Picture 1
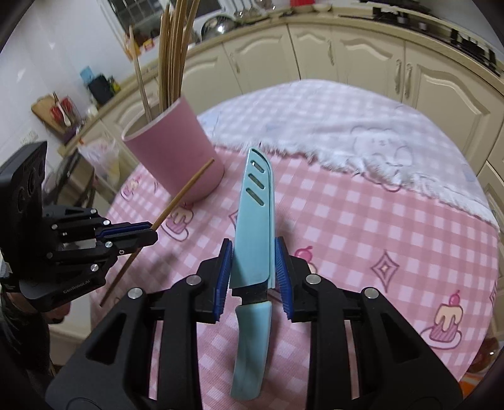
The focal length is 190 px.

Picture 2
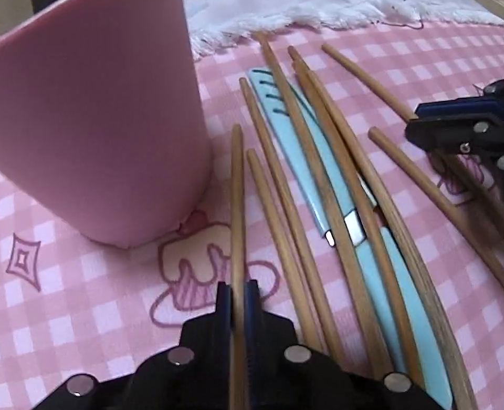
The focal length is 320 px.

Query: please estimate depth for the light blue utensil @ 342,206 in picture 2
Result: The camera is 137 mm from the light blue utensil @ 342,206 in picture 2.
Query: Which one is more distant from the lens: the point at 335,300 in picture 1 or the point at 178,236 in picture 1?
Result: The point at 178,236 in picture 1.
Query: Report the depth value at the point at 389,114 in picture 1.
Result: About 211 mm.
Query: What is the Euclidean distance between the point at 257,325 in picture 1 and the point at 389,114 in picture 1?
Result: Roughly 295 mm in a straight line.
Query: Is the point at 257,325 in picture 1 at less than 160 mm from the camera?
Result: Yes.
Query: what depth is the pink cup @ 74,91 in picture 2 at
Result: Maybe 55 mm.
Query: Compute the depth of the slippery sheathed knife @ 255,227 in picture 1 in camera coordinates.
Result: Somewhere near 121 mm.
